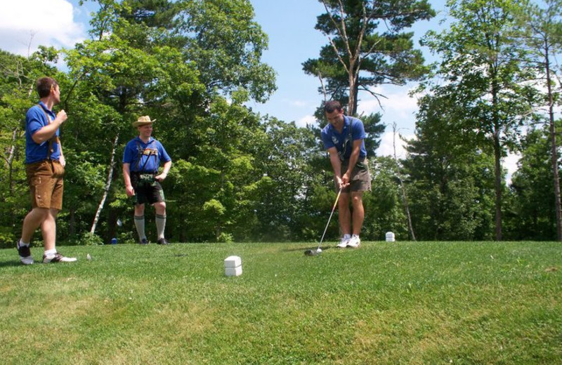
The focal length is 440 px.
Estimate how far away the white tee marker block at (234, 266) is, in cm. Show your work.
Opposite edges: (233, 255), (233, 276)
Real span ~ 23.1 cm
Apparent span = 276 - 255 = 21 px
Depth = focal length * real span / apparent span = 440 * 23.1 / 21 = 484.0 cm
